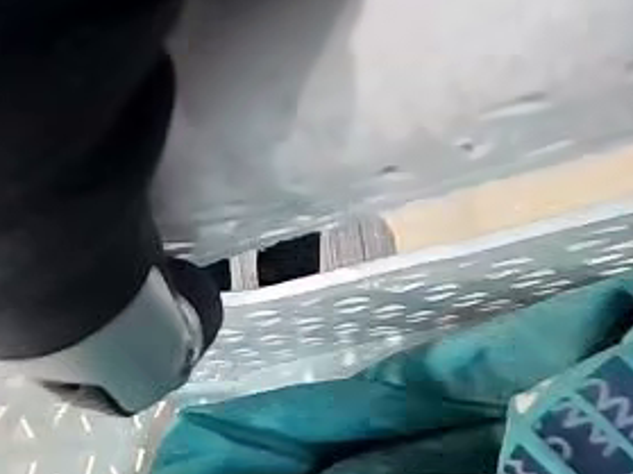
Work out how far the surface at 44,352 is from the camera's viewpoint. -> 88 mm
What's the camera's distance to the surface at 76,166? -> 61 mm
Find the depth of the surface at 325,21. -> 70 mm
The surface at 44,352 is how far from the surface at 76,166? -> 36 mm
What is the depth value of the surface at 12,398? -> 181 mm
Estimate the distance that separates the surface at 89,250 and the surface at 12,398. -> 127 mm
